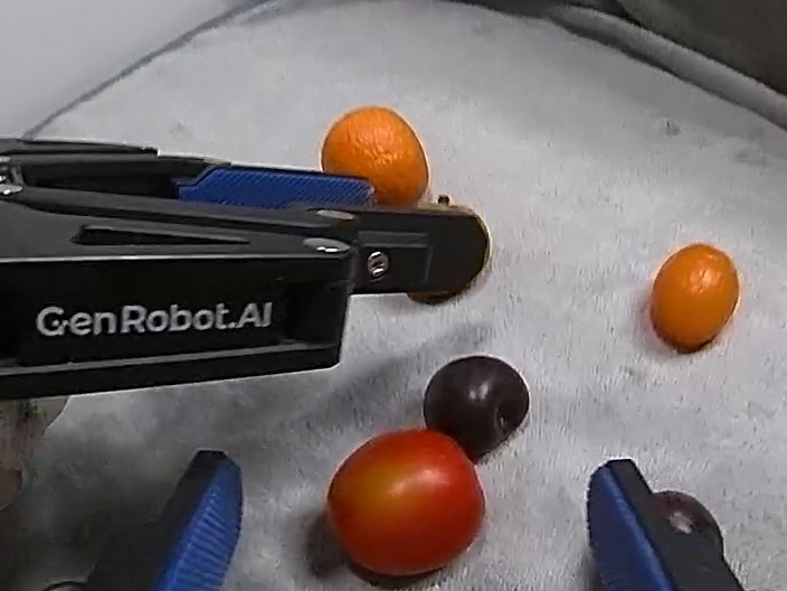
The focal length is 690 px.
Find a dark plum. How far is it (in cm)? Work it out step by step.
Location: (475, 402)
Opposite edges: (435, 373), (516, 430)
Apparent span = √((516 - 435)² + (430 - 373)²) = 99 px
True span ≈ 2.4 cm
Depth = focal length · true span / apparent span = 690 · 2.4 / 99 = 16.7 cm
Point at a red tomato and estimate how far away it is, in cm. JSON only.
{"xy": [404, 503], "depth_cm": 13.3}
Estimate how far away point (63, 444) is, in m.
0.18
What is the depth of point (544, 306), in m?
0.19
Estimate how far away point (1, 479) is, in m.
0.12
